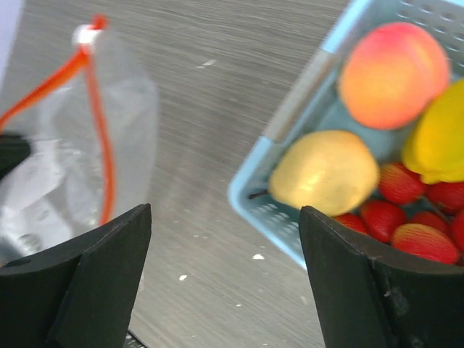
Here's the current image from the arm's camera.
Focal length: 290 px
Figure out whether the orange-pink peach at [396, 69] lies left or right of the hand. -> The answer is right.
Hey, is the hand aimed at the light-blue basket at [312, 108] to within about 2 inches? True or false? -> false
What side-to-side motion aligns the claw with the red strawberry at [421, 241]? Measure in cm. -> 14.1 centimetres right to line up with the red strawberry at [421, 241].
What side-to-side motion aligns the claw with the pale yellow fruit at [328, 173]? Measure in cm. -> It comes to 7.9 centimetres right.
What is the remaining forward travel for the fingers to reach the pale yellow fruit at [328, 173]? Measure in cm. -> About 6.1 centimetres.
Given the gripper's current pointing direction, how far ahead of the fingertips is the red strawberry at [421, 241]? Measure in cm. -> 1.3 centimetres.
